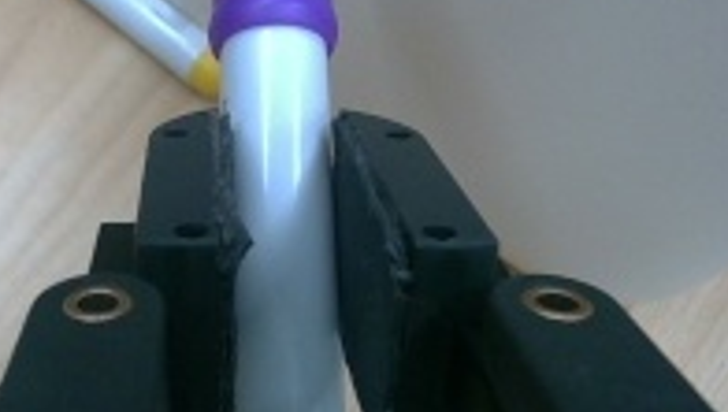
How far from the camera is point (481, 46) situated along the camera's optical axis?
0.166m

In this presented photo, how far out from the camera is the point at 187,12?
0.226 m

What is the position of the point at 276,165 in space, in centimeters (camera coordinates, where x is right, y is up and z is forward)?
(-1.2, 0.5, 10.7)

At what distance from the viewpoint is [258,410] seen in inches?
3.79

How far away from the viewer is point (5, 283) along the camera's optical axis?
195 millimetres

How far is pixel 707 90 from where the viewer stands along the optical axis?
0.469 ft

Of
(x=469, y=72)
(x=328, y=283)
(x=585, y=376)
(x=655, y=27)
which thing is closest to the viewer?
(x=585, y=376)

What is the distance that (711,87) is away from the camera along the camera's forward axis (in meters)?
0.142

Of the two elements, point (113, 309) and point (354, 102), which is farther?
point (354, 102)

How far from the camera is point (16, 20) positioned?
9.08 inches

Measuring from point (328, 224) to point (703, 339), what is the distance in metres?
0.159

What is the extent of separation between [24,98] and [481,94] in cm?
12.9

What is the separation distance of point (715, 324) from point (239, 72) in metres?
0.172

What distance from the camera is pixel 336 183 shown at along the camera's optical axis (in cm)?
11.0

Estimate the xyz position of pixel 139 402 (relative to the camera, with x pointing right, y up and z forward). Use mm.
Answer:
(-18, -16, 63)

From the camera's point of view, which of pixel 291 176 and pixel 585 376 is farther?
pixel 291 176

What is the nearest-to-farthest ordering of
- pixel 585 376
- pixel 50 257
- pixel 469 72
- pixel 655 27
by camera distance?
pixel 585 376 < pixel 655 27 < pixel 469 72 < pixel 50 257

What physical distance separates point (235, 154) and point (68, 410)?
2.16 inches

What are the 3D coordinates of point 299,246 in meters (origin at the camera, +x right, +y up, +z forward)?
(-0.009, -0.005, 0.103)

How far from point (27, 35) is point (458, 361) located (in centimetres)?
19.2

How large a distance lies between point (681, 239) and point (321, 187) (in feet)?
0.325

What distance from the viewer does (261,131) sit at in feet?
0.357

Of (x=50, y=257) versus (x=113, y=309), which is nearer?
(x=113, y=309)
